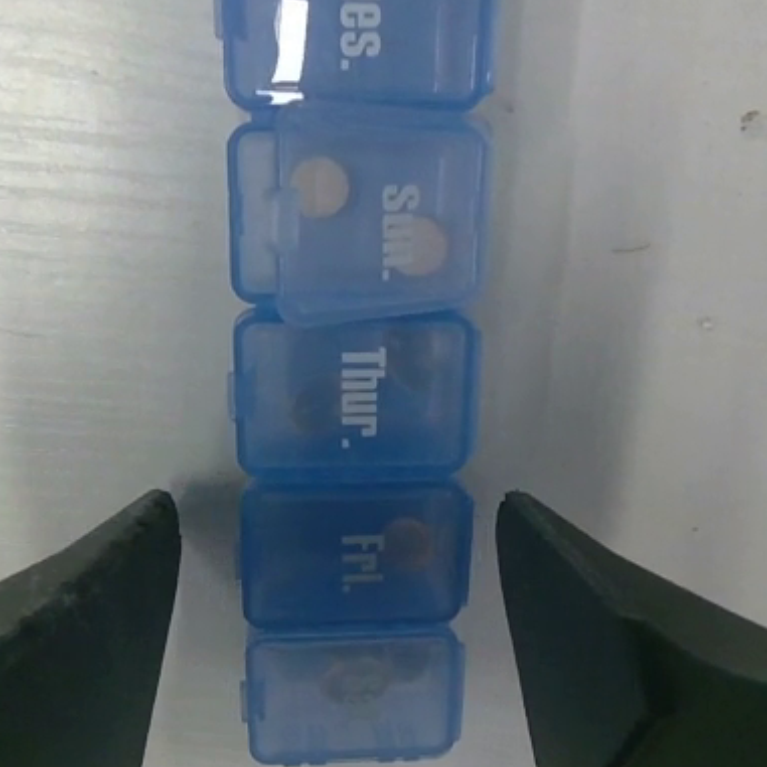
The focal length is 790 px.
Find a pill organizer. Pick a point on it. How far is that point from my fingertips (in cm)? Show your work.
Where the fingertips would meet: pixel (339, 509), depth ~ 14.9 cm
Pill organizer: pixel (329, 697), depth ~ 14.0 cm
Forward = object depth - fingertip depth = 14.0 - 14.9 = -0.9 cm
Right of the fingertips ~ -0.2 cm
Down from the fingertips ~ 3.3 cm
Total distance = sqrt(forward**2 + right**2 + down**2) = sqrt((-0.9)**2 + (-0.2)**2 + 3.3**2) = 3.4 cm
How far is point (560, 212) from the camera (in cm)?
14.1
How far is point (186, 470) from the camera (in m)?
0.152
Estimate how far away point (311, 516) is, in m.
0.131
